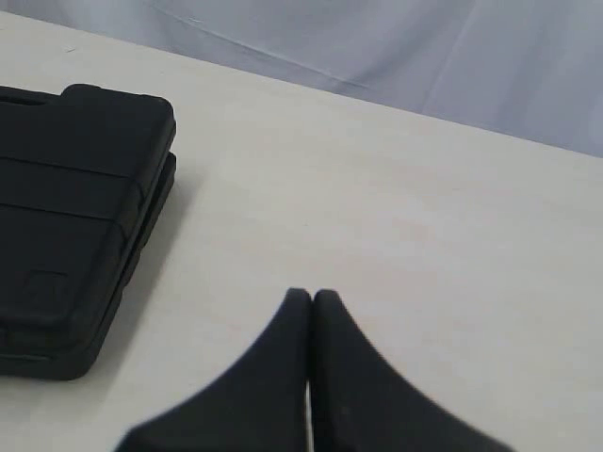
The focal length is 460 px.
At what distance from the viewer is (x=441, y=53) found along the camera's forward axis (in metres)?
0.937

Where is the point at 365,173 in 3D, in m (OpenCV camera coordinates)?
(0.068, -0.035, 0.494)

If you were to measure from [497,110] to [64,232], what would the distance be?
906 millimetres

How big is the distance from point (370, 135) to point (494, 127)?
1.748 feet

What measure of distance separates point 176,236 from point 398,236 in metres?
0.192

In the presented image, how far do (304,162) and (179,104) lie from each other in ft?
0.560

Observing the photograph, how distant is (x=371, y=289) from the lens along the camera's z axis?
36.0 centimetres

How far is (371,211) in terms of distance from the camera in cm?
44.2

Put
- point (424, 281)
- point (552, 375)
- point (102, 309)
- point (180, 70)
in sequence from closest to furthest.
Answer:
1. point (102, 309)
2. point (552, 375)
3. point (424, 281)
4. point (180, 70)

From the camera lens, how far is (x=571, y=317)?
0.378 meters

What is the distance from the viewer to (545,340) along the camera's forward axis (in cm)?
35.2

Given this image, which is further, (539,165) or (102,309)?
(539,165)

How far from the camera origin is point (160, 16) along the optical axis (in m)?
0.929

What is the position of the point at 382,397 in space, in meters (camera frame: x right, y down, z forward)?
(0.012, 0.029, 0.070)

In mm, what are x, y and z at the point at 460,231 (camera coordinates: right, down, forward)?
(152, 23, 445)

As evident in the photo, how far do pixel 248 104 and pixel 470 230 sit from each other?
0.300m

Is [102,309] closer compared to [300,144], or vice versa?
[102,309]

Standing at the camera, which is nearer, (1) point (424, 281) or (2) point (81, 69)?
(1) point (424, 281)

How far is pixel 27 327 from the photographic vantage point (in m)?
0.233

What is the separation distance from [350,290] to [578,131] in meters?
0.825

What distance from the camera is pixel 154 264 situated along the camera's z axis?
0.340 metres

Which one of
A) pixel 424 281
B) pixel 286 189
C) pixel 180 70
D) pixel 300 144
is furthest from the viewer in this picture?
pixel 180 70

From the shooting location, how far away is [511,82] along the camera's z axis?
3.062ft
